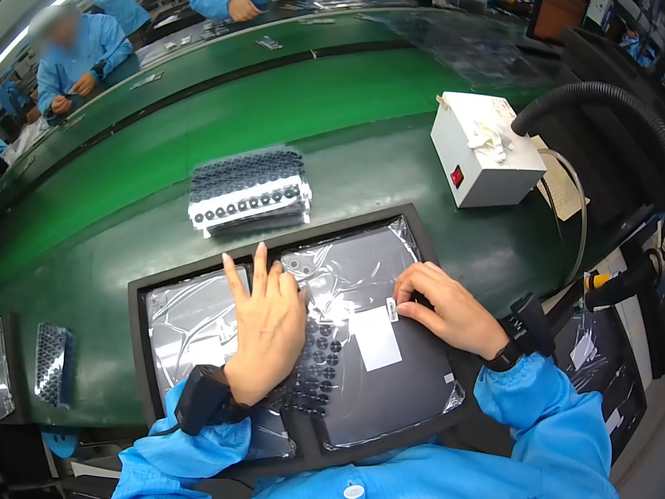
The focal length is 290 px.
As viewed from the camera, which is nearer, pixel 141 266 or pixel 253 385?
pixel 253 385

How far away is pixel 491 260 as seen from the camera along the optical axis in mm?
388

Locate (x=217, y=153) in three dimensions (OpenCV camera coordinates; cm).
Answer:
(-21.6, -18.3, 49.3)

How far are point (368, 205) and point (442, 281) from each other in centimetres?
17.8

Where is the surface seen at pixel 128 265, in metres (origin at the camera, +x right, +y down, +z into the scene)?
(-0.341, 0.027, 0.395)

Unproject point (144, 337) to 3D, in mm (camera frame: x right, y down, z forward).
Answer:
(-260, 123, 324)

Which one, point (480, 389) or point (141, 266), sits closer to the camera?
point (480, 389)

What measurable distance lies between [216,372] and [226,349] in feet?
0.364

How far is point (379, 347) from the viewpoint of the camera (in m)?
0.328

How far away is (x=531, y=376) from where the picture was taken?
23.0 cm

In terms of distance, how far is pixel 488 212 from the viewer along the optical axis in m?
0.416

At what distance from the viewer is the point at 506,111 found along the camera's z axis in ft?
1.188

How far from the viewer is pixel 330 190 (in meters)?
0.439

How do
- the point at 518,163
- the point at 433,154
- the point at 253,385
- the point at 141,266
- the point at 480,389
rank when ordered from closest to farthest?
the point at 253,385, the point at 480,389, the point at 518,163, the point at 141,266, the point at 433,154

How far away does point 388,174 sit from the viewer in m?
0.444

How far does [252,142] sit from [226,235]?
191mm

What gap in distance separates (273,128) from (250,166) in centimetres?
15.0

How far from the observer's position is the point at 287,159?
1.313ft

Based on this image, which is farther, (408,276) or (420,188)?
(420,188)

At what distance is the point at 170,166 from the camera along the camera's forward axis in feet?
1.609

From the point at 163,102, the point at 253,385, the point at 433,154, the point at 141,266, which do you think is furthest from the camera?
the point at 163,102

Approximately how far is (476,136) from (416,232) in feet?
0.520

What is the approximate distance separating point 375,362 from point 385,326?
4.6 centimetres
